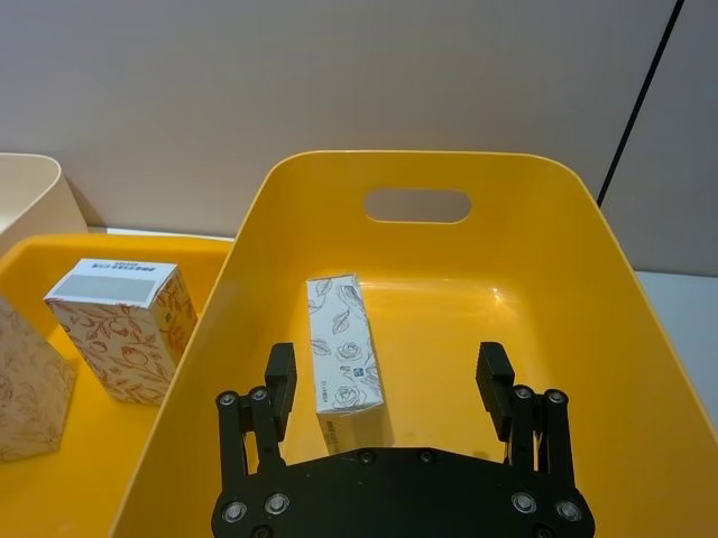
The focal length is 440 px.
Tell me how far into the scene the spot at (541,48) sits, measured from the camera.
[A] 9.4 centimetres [B] 16.1 centimetres [C] 5.5 centimetres [D] 27.6 centimetres
Answer: [D]
Tell me how far into the scene the spot at (555,472) sits, measured from the camera.
[A] 23.2 centimetres [B] 78.8 centimetres [C] 42.8 centimetres [D] 12.6 centimetres
Answer: [D]
Tell me how far into the scene the spot at (390,411) sits, measured from the camera.
[A] 29.5 centimetres [B] 18.6 centimetres
Answer: [A]
Tell me how far into the scene the spot at (315,172) sits, measured from the camera.
[A] 31.6 centimetres [B] 50.2 centimetres [C] 79.7 centimetres [D] 126.6 centimetres
Answer: [A]
Tell me how far into the scene the spot at (17,168) sits, measured from the camera.
[A] 40.9 centimetres [B] 22.7 centimetres
Answer: [A]
Tell me how far into the scene the spot at (104,517) sits, measured from the camera.
[A] 5.3 centimetres [B] 54.1 centimetres [C] 24.9 centimetres [D] 11.4 centimetres
Answer: [C]
How far off is the spot at (219,136) from whoever took this picture?
[A] 11.3 centimetres [B] 6.4 centimetres [C] 20.1 centimetres [D] 35.9 centimetres
Answer: [D]
